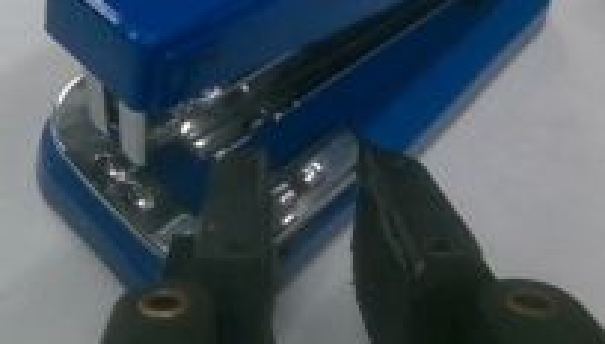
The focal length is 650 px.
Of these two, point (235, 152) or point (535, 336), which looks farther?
point (235, 152)

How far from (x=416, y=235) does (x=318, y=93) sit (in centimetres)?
5.5

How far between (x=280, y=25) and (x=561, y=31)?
0.114 m

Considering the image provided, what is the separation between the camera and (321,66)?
0.124 m

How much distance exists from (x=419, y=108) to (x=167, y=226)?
2.53 inches

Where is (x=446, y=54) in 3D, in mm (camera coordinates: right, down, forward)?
(33, -28, 154)

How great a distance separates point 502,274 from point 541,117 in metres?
0.047

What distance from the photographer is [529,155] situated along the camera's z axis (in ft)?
0.506

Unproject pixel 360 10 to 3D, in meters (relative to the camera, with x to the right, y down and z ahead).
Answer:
(0.010, -0.029, 0.115)

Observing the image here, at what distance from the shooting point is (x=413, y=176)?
0.092 metres

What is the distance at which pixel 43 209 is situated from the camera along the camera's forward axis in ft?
0.414

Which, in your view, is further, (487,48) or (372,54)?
(487,48)

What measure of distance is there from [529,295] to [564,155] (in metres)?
0.092

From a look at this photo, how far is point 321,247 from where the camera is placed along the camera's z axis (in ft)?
0.427

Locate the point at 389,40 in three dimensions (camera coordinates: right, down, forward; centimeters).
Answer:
(1.8, -2.8, 13.6)

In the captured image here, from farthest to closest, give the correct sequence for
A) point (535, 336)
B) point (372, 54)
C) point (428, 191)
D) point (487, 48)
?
1. point (487, 48)
2. point (372, 54)
3. point (428, 191)
4. point (535, 336)

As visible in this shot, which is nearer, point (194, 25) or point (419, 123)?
point (194, 25)

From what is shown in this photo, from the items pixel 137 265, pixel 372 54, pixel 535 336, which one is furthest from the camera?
pixel 372 54

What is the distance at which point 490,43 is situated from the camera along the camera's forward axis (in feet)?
0.527

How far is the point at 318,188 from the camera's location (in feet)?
0.400

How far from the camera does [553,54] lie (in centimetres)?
17.5

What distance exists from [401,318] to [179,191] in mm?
51

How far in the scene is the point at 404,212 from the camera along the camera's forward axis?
3.27 inches
